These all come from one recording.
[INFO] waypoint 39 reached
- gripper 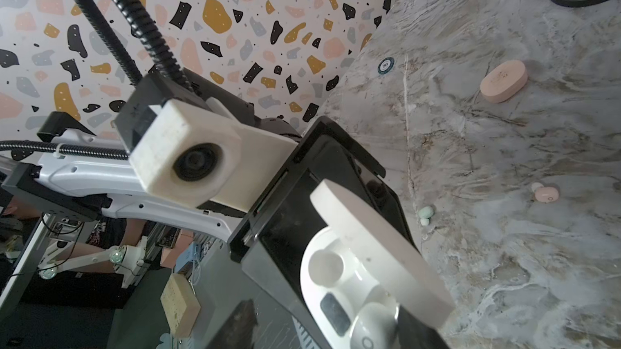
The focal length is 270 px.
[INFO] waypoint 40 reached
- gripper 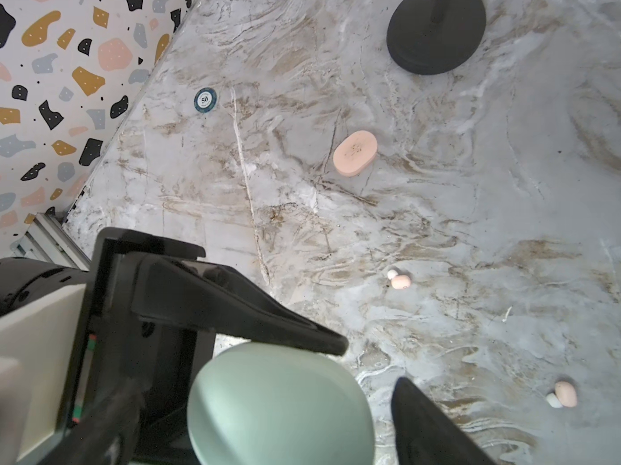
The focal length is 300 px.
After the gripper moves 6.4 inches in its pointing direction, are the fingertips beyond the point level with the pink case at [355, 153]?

No

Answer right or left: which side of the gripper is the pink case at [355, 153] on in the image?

Right

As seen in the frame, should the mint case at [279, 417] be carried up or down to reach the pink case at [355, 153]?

Up

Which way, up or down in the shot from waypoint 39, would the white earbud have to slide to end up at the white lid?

Up

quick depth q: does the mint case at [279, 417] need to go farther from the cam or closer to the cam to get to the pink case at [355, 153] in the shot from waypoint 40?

Farther

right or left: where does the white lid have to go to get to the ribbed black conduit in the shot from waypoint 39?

Left

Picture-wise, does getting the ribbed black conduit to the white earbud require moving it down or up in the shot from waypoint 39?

Down

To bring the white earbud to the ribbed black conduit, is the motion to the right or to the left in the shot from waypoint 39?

Left

